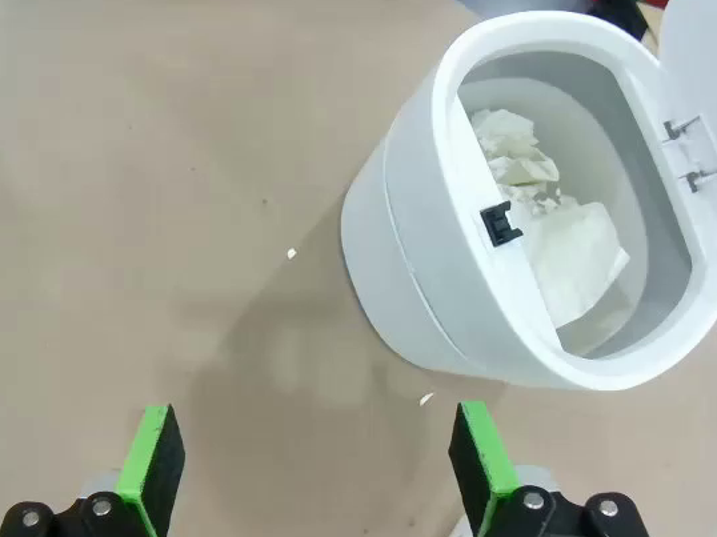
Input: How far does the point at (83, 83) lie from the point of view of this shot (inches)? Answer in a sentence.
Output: From the lens, the point at (83, 83) is about 9.4 inches away.
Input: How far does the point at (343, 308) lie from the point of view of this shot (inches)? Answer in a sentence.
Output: From the lens, the point at (343, 308) is about 10.0 inches away.
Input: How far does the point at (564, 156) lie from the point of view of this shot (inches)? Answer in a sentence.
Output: From the lens, the point at (564, 156) is about 8.7 inches away.
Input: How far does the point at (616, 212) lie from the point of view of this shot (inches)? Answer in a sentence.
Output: From the lens, the point at (616, 212) is about 8.0 inches away.
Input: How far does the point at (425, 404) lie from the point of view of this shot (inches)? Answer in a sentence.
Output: From the lens, the point at (425, 404) is about 10.1 inches away.
